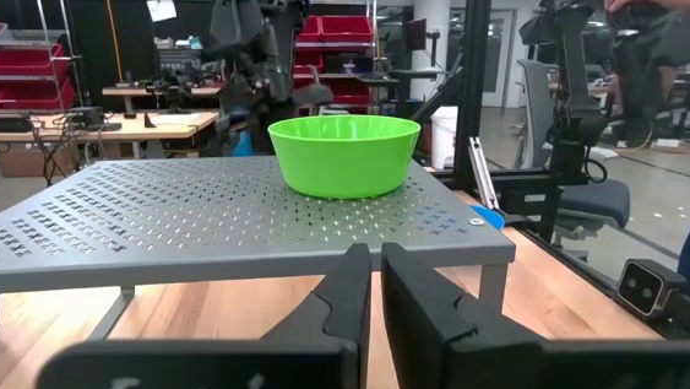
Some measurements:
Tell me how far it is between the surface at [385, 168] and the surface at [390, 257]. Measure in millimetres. 190 millimetres
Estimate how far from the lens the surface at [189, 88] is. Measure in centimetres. 350.2 centimetres
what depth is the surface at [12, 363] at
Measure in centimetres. 33.9 centimetres
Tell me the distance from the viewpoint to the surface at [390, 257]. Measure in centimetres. 9.5 centimetres
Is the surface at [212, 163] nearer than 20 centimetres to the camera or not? no
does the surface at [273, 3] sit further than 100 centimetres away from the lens no
